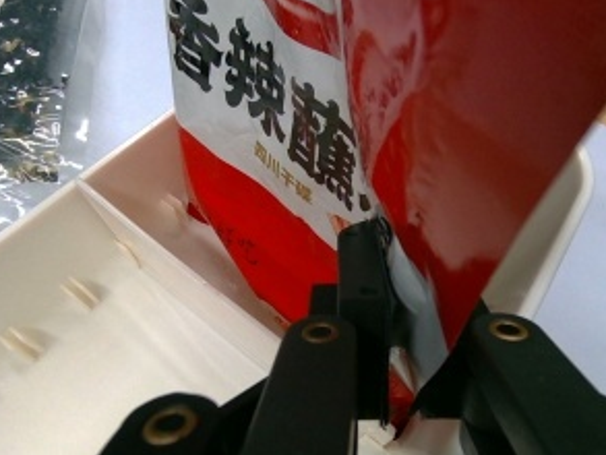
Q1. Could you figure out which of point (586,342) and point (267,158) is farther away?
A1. Point (586,342).

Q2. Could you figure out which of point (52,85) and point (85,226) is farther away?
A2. Point (52,85).

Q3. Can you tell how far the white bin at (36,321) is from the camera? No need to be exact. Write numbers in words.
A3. One hundred seventy-five millimetres.

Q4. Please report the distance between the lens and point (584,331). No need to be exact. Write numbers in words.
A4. One hundred eighty-seven millimetres.

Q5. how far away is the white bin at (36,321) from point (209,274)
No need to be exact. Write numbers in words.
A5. Sixty-four millimetres.

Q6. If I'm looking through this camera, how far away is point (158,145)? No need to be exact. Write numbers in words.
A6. One hundred eighty-one millimetres.

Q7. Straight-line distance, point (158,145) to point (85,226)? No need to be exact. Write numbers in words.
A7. Forty millimetres.

